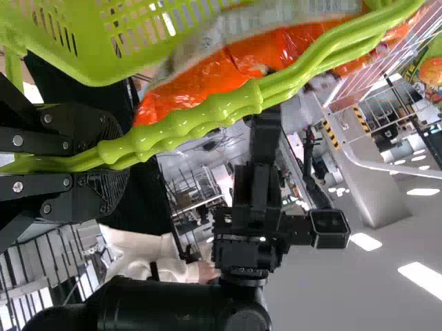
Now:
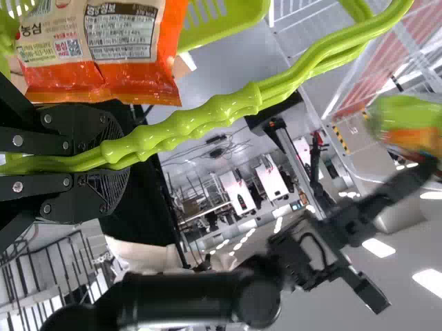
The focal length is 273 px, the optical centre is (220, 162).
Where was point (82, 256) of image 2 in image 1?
[72, 247]
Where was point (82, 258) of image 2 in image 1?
[72, 250]
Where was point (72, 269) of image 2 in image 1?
[61, 260]
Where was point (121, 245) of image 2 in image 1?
[116, 233]
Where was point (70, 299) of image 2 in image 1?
[59, 291]
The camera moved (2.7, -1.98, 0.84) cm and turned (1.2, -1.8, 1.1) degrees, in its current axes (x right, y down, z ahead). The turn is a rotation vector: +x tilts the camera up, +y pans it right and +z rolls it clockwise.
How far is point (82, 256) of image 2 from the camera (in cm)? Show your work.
Match in image 1: (72, 247)
Lens distortion: small
Without the rotation = (72, 247) rotated by (-1.2, 1.8, -1.1) degrees = (84, 255)
Disparity in x = 84 - 82 = 2 px, too small to triangulate
Depth ~ 601.5 cm
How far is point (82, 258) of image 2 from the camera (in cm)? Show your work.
Match in image 1: (72, 250)
Lens distortion: small
Without the rotation = (72, 250) rotated by (-1.2, 1.8, -1.1) degrees = (84, 258)
Disparity in x = 84 - 82 = 2 px, too small to triangulate
Depth ~ 601.4 cm
